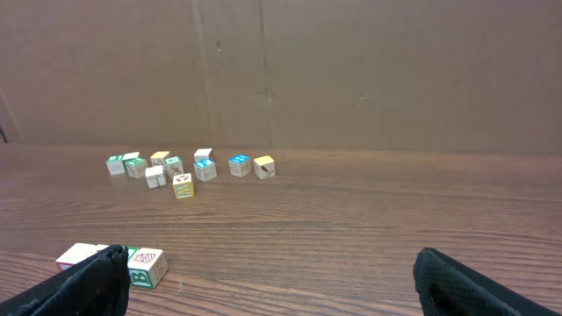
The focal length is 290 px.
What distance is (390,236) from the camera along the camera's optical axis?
14.40 inches

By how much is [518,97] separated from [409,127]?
0.185m

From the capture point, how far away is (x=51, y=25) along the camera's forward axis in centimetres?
68.0

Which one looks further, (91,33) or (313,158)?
(91,33)

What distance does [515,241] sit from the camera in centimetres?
34.0

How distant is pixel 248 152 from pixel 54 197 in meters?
0.383

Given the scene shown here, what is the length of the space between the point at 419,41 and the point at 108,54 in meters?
0.678

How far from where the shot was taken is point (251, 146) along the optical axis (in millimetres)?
676

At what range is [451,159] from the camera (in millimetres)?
543

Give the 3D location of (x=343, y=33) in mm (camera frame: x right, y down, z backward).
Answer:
(122, -230, -530)

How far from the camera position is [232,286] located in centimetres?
31.4

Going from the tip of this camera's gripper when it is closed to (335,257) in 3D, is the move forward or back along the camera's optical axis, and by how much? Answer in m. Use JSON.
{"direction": "forward", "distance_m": 0.245}

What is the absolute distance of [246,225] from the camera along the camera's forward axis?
41.1 cm

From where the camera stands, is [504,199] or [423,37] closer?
[504,199]

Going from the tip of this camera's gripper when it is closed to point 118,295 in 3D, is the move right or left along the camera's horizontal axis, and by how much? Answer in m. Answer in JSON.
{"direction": "left", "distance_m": 0.051}

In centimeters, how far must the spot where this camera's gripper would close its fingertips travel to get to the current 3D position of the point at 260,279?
24.9

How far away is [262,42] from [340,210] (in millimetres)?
364

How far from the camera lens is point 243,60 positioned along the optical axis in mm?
596

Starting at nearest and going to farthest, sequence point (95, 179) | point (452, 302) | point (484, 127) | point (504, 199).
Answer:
point (452, 302) → point (504, 199) → point (484, 127) → point (95, 179)

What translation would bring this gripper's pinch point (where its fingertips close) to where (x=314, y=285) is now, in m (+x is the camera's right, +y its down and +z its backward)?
(0.040, 0.105, -0.212)

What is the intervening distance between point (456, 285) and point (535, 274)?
329 millimetres

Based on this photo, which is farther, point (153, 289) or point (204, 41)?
point (204, 41)

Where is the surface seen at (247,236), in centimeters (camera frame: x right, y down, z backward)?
(-4.2, 10.8, -38.7)

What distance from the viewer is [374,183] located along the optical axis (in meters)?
0.485

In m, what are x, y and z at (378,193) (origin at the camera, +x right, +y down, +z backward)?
(0.161, 0.059, -0.456)

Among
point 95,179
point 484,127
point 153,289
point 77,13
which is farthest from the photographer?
point 77,13

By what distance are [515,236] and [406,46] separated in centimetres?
34.8
